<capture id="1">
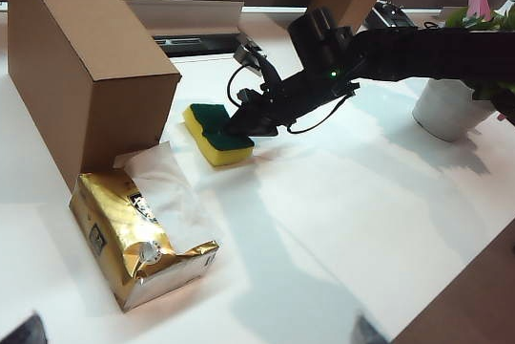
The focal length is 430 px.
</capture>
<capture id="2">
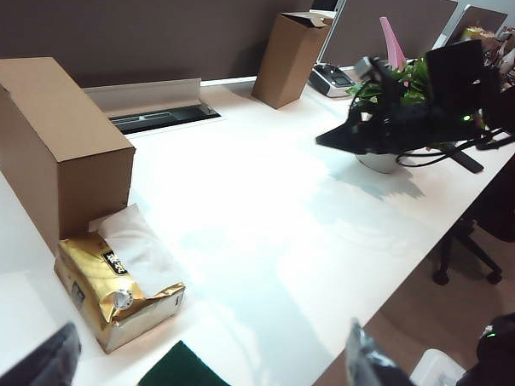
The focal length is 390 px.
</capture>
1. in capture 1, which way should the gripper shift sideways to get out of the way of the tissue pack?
right
